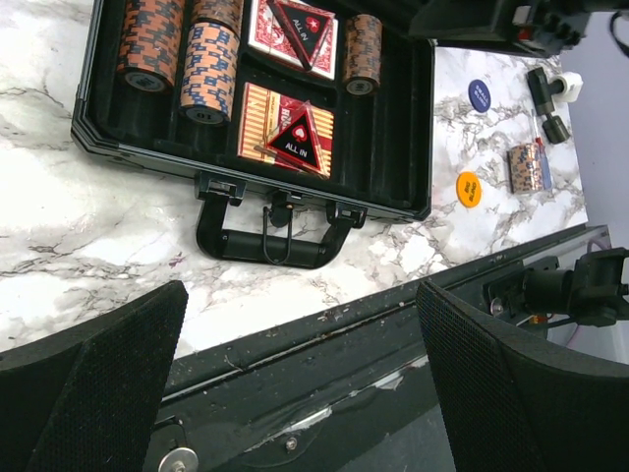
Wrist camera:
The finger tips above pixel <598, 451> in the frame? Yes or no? Yes.
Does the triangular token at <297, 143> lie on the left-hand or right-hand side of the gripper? Looks like left.
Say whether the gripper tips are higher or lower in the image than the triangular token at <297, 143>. In the image, the gripper tips appear lower than the triangular token at <297, 143>.
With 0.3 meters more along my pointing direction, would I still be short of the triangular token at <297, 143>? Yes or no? No
